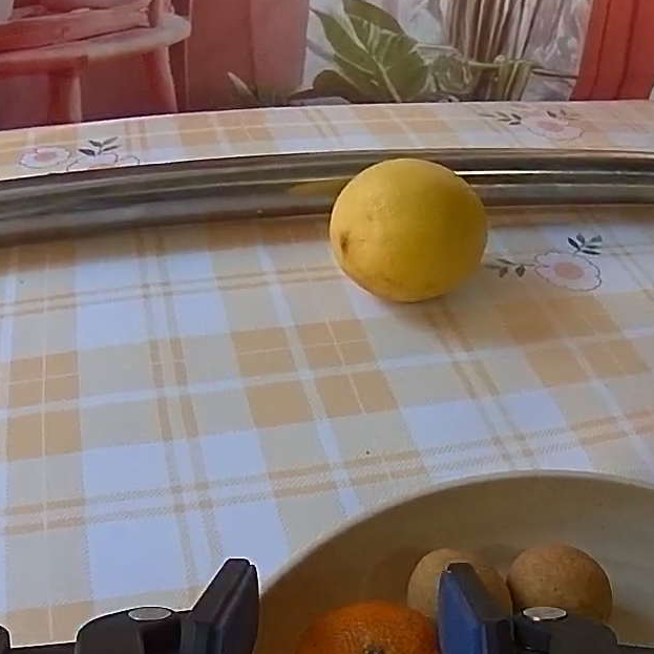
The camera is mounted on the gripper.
Operator: If I put my fingers on the right side of the lemon located at (408, 230), from the camera's view, are they between the lemon located at (408, 230) and the long metal pole located at (149, 209)?
Robot: no
Operator: If this photo were printed on clear film and viewed from the front, would the lemon located at (408, 230) be on the right or left of the long metal pole located at (149, 209)?
Robot: right
